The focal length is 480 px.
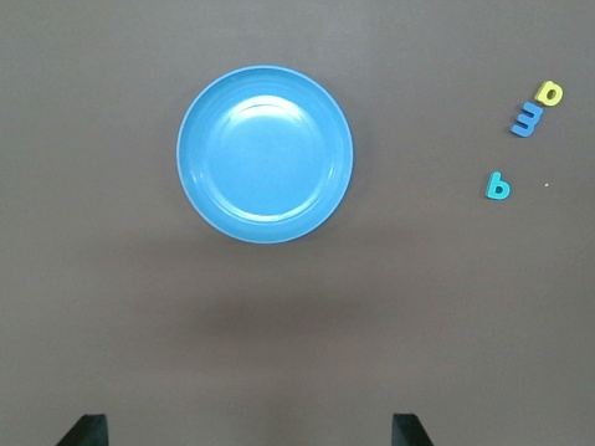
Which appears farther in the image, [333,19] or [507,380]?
[507,380]

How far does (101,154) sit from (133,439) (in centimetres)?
38.0

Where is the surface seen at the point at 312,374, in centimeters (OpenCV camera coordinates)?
(1.9, 19.8, 62.2)

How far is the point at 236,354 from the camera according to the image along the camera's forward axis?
0.61 metres

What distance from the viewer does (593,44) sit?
1.830 ft

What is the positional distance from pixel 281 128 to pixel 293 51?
0.09 metres

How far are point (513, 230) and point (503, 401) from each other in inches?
9.29

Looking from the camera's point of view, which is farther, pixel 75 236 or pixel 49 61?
pixel 75 236

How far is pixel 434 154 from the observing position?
22.61 inches

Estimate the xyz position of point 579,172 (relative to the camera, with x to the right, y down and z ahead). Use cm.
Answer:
(33.7, -6.1, 58.7)

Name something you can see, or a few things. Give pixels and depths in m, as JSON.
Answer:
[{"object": "blue plate", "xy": [266, 153], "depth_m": 0.559}]

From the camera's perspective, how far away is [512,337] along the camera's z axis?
62.4cm

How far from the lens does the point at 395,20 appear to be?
0.54 metres

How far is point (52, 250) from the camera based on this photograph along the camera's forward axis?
1.890 ft

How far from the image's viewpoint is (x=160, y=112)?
1.806 ft

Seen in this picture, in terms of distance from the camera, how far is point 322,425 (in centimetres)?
63.7

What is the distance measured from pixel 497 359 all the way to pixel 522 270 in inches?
4.86
